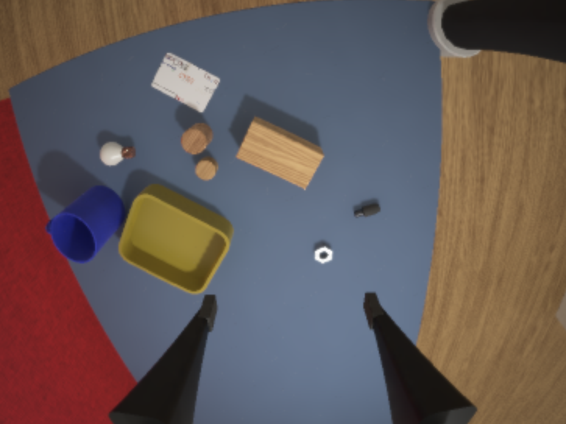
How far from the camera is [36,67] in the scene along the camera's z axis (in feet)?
3.804

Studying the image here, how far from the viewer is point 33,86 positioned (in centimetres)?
40.7

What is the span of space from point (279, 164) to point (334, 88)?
0.129 meters

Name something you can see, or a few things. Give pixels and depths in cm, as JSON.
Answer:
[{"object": "block", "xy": [279, 153], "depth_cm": 42.0}, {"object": "cylinder", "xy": [197, 137], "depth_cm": 41.2}, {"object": "bulb", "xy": [116, 153], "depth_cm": 43.3}, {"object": "tray", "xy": [175, 239], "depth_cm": 52.3}, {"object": "nut", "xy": [323, 256], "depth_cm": 53.2}, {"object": "card", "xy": [184, 81], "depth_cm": 41.9}]

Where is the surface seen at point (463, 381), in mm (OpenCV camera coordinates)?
(1421, 1283, 2073)

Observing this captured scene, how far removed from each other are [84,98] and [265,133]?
288mm

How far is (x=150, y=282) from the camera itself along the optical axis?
0.568m

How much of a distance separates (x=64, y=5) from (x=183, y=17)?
590 mm

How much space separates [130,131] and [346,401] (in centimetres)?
76.3

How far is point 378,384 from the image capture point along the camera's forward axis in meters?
0.695

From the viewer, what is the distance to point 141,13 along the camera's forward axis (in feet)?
3.602

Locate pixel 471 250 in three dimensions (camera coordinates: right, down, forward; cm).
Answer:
(100.1, 18.7, 155.6)

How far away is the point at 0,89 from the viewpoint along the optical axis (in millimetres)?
1184

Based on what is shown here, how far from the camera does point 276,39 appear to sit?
396 mm

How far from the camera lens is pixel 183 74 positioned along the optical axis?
0.414 meters
